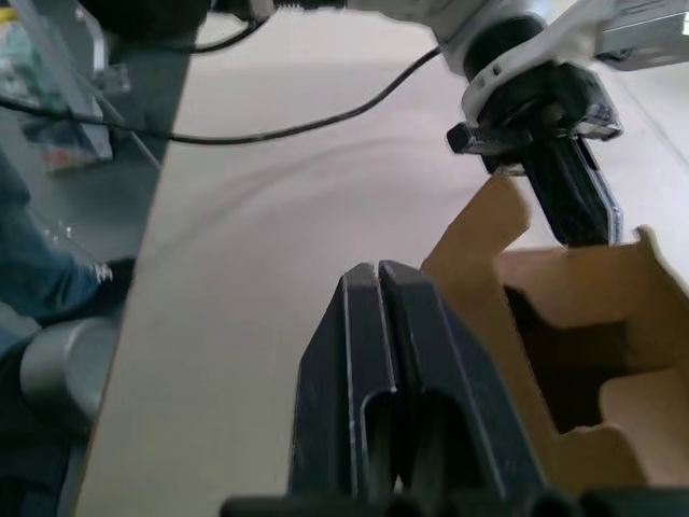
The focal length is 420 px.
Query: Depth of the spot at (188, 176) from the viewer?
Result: Approx. 29.7 cm
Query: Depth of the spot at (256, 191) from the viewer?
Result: Approx. 29.0 cm
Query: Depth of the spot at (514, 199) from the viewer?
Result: Approx. 10.2 cm
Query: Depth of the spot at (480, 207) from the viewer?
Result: Approx. 11.1 cm
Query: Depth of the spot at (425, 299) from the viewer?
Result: Approx. 7.2 cm
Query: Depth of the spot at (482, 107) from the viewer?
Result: Approx. 21.5 cm
